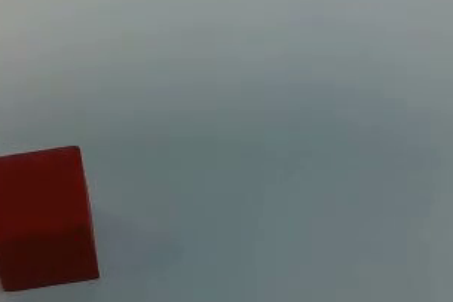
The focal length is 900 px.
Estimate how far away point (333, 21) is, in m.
0.57
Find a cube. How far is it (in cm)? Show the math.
Location: (40, 237)
Endpoints: (28, 154), (47, 285)
Size in the image = √((47 - 28)² + (285 - 154)²) = 132 px
Physical size ≈ 6.6 cm
Distance from the camera = focal length × physical size / size in the image = 900 × 6.6 / 132 = 45.0 cm
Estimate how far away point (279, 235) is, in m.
0.46
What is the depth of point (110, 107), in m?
0.54
